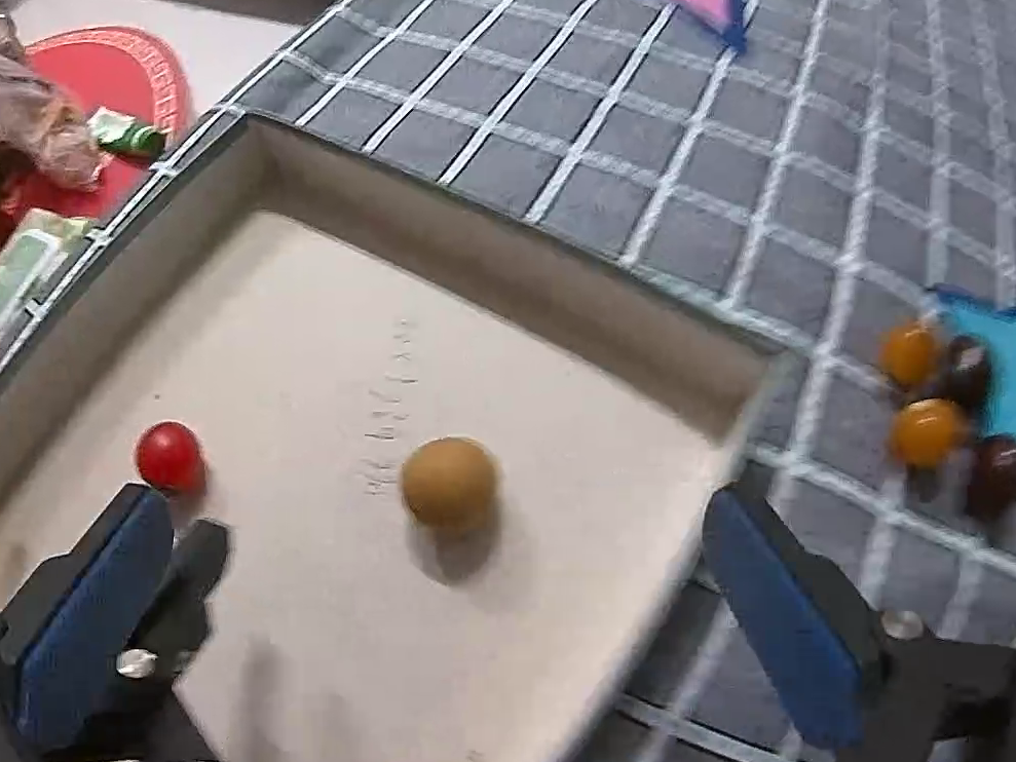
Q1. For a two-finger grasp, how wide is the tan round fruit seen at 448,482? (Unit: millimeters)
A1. 25

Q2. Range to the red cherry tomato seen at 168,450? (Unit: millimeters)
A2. 177

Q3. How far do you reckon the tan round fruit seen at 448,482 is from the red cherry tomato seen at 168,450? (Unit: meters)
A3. 0.086

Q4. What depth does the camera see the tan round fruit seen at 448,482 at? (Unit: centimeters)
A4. 15.7

